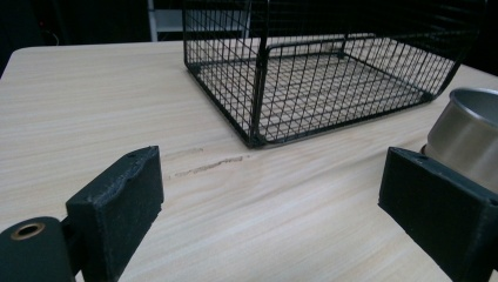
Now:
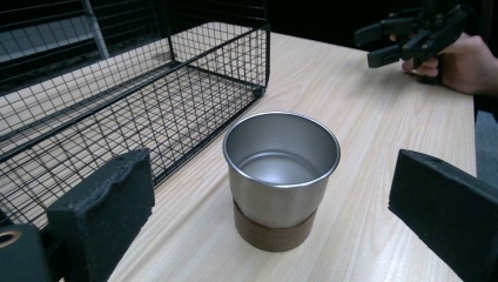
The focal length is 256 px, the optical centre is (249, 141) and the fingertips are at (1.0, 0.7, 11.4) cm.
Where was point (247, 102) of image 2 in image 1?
[409, 103]
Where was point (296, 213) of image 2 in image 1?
out of view
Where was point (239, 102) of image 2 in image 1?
[399, 101]
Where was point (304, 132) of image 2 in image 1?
out of view
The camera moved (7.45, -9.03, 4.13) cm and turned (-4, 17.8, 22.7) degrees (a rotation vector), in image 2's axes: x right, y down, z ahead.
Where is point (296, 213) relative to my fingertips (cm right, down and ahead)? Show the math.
In image 1: out of view, so can't triangulate
Depth ≈ 16.7 cm
Right of the camera = (x - centre x) * depth / focal length = (296 - 249) * 16.7 / 256 = 3.1 cm
Down from the camera = (y - centre y) * depth / focal length = (213 - 141) * 16.7 / 256 = 4.7 cm
Offset = (right, down, depth) - fingertips = (3.1, 4.7, 16.7) - (1.0, 0.7, 11.4) = (2.1, 4.0, 5.3) cm
If I closed now, would that point be between the fingertips? no
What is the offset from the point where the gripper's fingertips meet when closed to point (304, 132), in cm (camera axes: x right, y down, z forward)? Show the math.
In image 1: out of view, so can't triangulate
Depth ≈ 20.6 cm
Right of the camera = (x - centre x) * depth / focal length = (304 - 249) * 20.6 / 256 = 4.4 cm
Down from the camera = (y - centre y) * depth / focal length = (132 - 141) * 20.6 / 256 = -0.7 cm
Offset = (right, down, depth) - fingertips = (4.4, -0.7, 20.6) - (1.0, 0.7, 11.4) = (3.4, -1.4, 9.2) cm
If I closed now, would that point be between the fingertips? no
